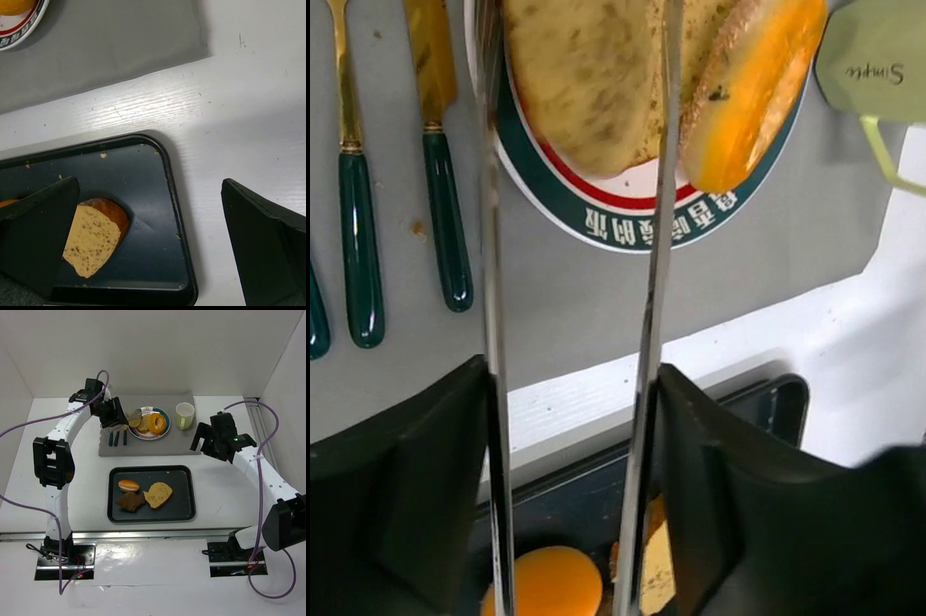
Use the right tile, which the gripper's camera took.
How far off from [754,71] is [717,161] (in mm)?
40

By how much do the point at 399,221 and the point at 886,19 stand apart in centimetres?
27.4

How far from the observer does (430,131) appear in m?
0.202

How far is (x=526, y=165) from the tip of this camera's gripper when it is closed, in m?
0.107

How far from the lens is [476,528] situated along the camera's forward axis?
0.993 feet

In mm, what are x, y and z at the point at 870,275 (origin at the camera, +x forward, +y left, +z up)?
(464, -228, 29)

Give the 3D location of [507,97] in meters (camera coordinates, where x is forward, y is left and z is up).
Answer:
(0.206, 0.046, 0.087)

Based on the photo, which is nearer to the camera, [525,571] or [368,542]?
[368,542]

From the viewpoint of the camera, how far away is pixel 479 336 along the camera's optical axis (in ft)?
0.820

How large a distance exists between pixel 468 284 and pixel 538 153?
0.068 m

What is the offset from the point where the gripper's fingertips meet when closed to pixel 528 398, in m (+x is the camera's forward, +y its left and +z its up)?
(0.144, 0.038, -0.035)

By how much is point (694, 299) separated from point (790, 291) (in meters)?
0.097

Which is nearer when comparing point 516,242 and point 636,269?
point 516,242

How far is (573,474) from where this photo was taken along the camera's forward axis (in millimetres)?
329

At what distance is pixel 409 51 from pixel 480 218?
0.072 meters

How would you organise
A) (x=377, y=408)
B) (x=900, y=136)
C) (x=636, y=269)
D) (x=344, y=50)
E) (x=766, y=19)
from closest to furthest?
(x=344, y=50), (x=766, y=19), (x=377, y=408), (x=636, y=269), (x=900, y=136)

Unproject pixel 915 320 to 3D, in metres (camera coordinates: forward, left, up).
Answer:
(0.552, -0.317, -0.013)

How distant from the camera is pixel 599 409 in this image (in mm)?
329

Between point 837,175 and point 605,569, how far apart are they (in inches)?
13.56

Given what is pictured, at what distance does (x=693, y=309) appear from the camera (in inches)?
12.98

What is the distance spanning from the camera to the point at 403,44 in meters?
0.188

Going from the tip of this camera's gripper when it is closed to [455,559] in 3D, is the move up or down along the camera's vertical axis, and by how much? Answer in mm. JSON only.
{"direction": "down", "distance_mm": 40}

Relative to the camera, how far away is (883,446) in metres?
0.634

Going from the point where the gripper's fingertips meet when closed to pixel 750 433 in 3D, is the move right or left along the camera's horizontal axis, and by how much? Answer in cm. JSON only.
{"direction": "right", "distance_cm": 3.8}

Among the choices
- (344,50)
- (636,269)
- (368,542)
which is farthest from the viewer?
(636,269)

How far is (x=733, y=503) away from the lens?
0.068m
